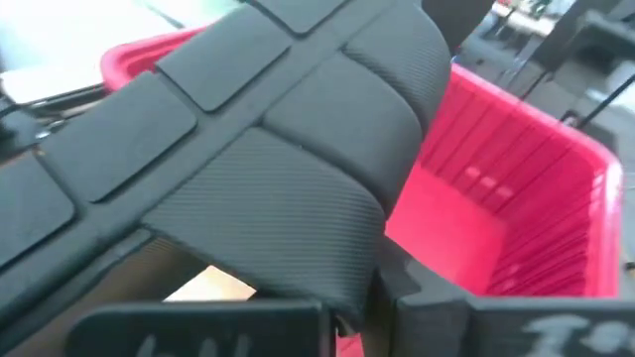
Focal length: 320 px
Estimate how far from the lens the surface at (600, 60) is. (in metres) 2.827 m
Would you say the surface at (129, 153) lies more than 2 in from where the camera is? yes
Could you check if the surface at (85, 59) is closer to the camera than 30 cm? no
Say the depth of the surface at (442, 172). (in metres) 0.634 m
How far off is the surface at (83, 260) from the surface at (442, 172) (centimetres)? 64.4 cm
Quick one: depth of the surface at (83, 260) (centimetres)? 6.0 cm
